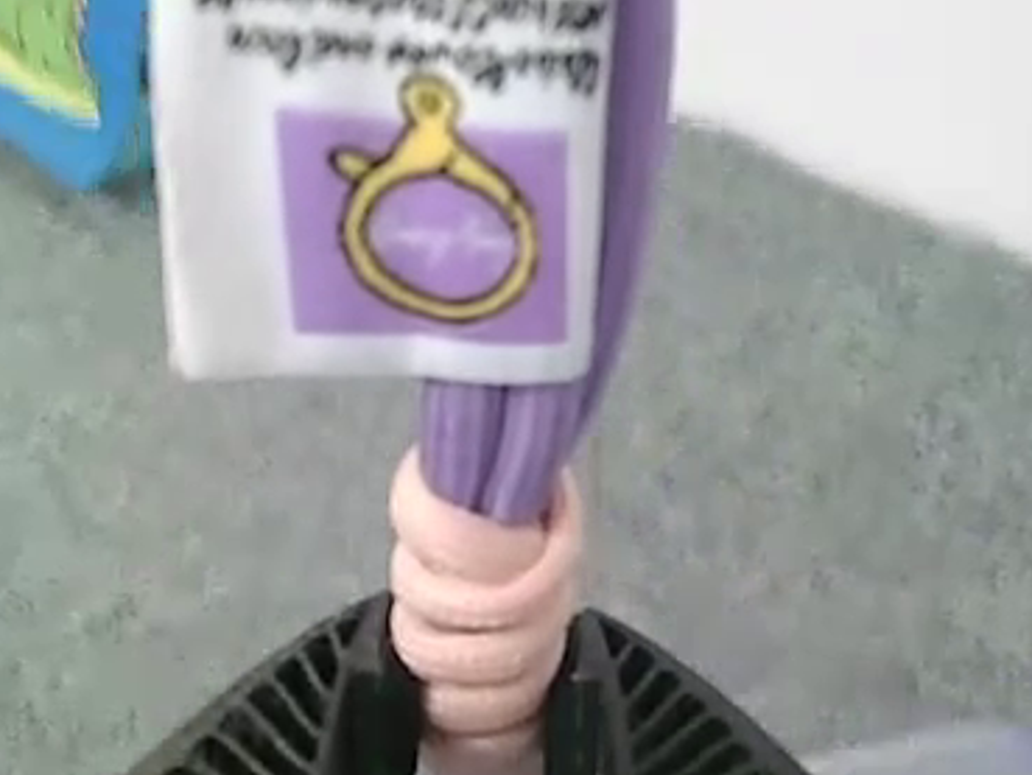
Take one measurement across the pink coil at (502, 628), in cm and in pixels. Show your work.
Real size ≈ 1.6 cm
Opposite edges: (392, 628), (569, 628)
Size in the image = 569 - 392 = 177 px
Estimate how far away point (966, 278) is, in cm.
46.6
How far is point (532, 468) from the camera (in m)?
0.097
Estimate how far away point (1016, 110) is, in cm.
43.5
